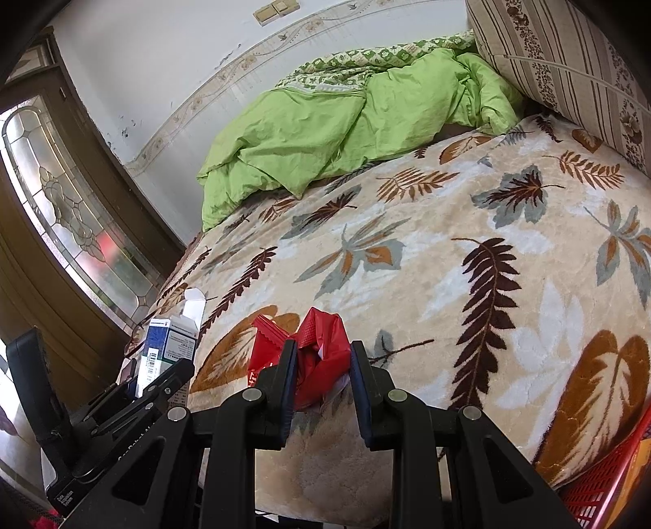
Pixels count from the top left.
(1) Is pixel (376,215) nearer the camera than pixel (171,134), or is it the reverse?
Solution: Pixel (376,215)
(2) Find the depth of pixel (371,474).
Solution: 13.6 centimetres
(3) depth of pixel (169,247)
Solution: 110.1 centimetres
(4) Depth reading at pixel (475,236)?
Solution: 23.9 centimetres
